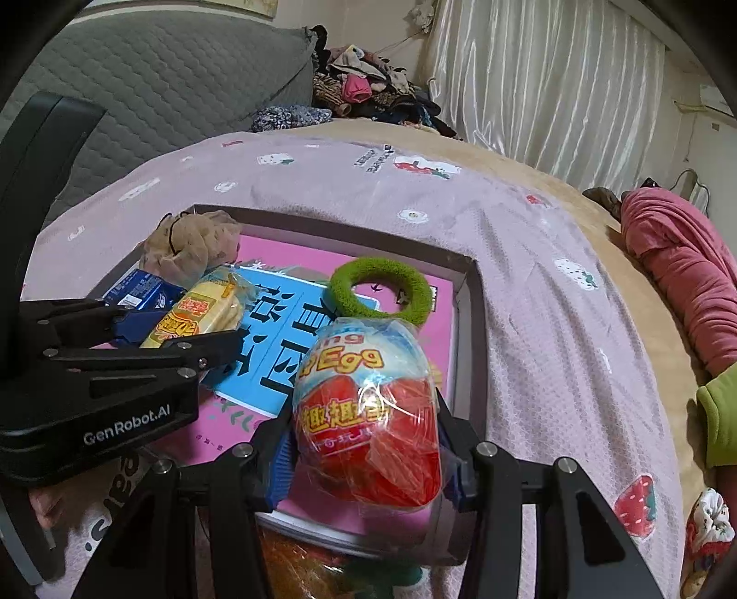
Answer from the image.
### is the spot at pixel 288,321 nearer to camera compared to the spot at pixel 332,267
Yes.

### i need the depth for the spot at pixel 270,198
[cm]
32.0 centimeters.

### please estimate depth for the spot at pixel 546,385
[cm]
17.9 centimeters.

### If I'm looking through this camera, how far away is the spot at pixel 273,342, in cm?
18.4 centimeters.

